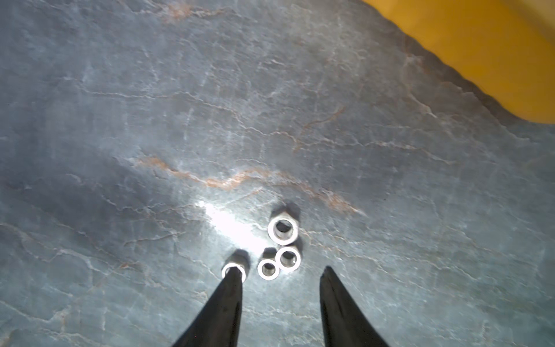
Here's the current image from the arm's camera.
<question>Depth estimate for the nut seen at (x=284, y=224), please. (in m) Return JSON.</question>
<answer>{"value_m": 0.146}</answer>
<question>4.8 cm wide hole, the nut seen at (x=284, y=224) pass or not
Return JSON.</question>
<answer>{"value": true}</answer>
